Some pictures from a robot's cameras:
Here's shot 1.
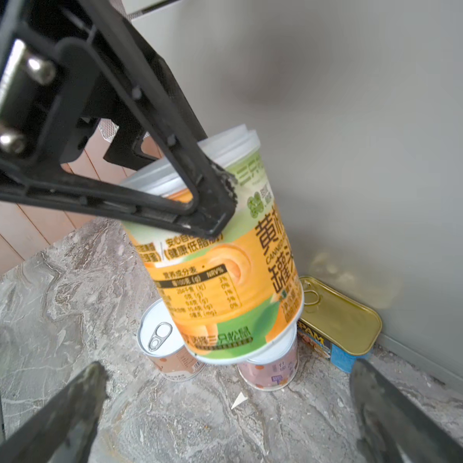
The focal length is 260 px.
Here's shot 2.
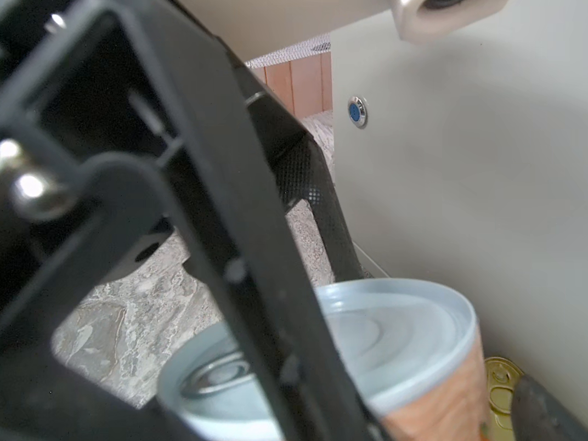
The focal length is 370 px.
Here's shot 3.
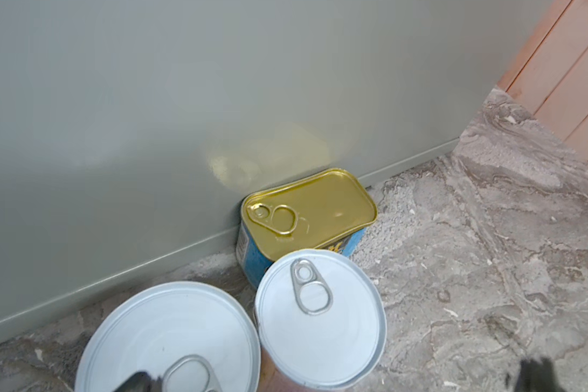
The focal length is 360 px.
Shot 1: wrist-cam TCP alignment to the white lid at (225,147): right by 0 cm, then up by 7 cm
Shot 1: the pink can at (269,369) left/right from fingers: right by 5 cm
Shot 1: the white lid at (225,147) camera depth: 10 cm
